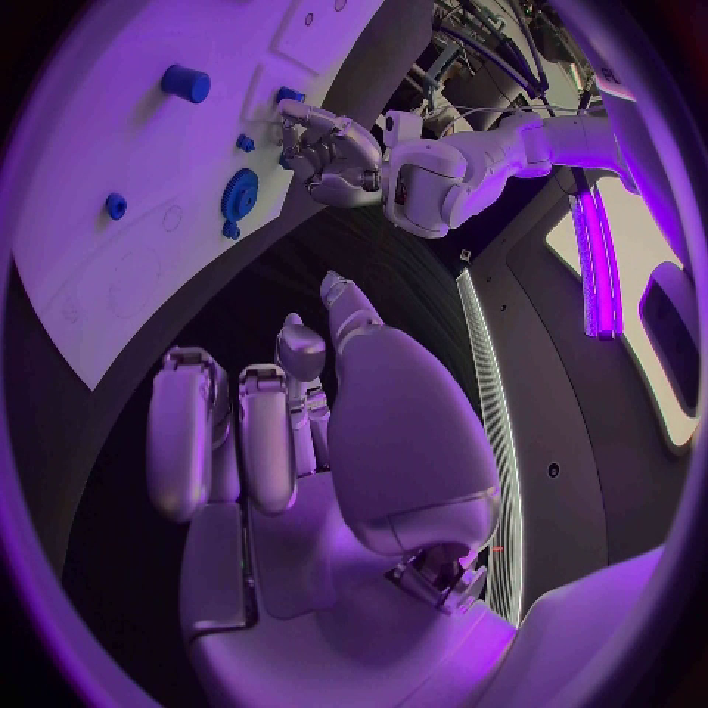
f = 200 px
I'd like the distance from the camera to pixel <425, 276>. Give it in m. A rough figure will do. Format: JSON

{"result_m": 1.9}

Could you check if pixel <490, 241> is closer to the camera than 1.5 m? Format: JSON

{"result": false}

What distance separates pixel <475, 278> from the camera? Give it in m. A rough figure will do. Format: JSON

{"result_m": 2.3}

